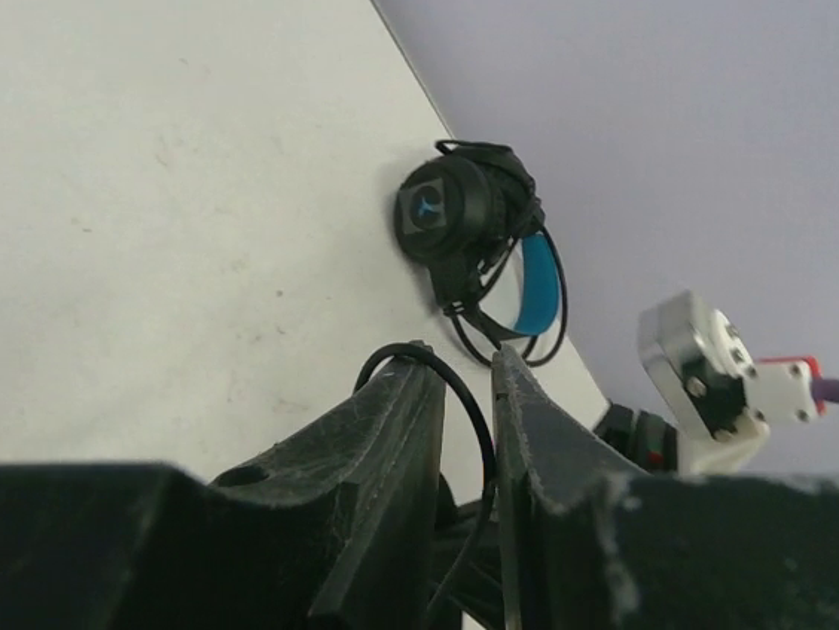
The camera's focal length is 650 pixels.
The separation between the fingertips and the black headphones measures 39 cm.
